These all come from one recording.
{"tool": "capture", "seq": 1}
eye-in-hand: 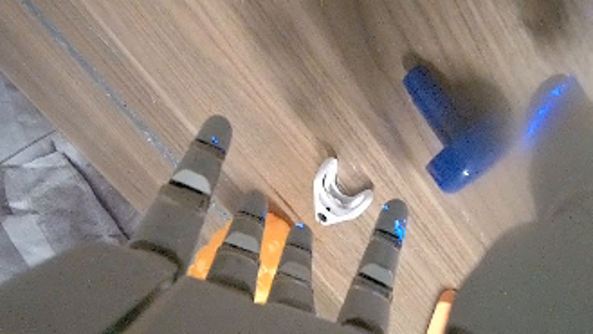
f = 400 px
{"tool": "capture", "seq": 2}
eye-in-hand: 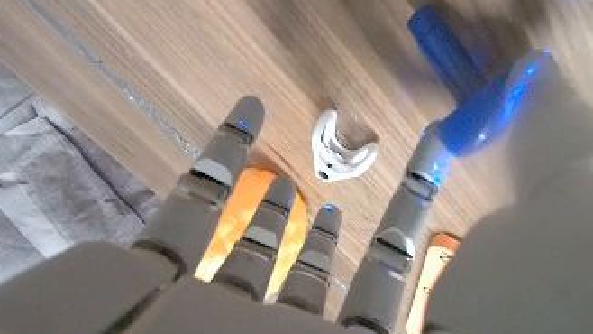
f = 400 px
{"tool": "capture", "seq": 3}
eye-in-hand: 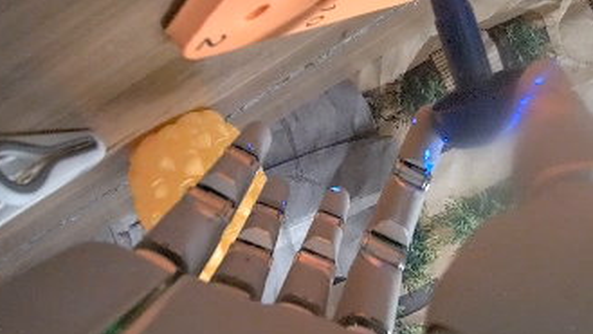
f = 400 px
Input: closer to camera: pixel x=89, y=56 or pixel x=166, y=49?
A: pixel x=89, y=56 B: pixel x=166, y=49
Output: A
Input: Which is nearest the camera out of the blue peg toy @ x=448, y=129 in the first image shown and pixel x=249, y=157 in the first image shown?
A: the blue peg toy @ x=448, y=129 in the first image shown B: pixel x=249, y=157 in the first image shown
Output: A
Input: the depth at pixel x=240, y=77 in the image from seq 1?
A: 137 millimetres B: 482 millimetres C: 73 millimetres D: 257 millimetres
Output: D
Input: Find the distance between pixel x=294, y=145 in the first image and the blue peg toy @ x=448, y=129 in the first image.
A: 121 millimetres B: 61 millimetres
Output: A
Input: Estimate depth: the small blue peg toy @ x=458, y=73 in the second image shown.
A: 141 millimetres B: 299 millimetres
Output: A
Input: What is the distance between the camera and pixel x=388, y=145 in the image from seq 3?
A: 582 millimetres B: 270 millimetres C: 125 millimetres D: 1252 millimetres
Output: A
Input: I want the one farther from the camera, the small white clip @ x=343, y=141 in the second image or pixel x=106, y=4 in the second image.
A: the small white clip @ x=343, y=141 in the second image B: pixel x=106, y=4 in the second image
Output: B
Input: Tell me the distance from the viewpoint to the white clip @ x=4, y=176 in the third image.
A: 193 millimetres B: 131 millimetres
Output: B
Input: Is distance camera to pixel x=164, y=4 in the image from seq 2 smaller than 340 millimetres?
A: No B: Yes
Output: B
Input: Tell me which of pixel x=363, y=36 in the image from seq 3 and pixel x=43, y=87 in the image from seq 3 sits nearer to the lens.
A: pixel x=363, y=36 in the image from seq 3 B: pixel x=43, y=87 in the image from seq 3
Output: B
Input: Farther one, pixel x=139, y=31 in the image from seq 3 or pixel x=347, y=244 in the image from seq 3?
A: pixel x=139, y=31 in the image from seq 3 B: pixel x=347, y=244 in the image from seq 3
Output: B
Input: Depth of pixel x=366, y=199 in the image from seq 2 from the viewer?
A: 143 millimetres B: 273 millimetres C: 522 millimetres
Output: B
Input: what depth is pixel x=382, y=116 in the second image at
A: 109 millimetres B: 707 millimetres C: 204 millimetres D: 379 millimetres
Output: C
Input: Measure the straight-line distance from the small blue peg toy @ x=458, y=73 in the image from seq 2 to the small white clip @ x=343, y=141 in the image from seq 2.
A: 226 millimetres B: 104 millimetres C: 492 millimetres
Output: B
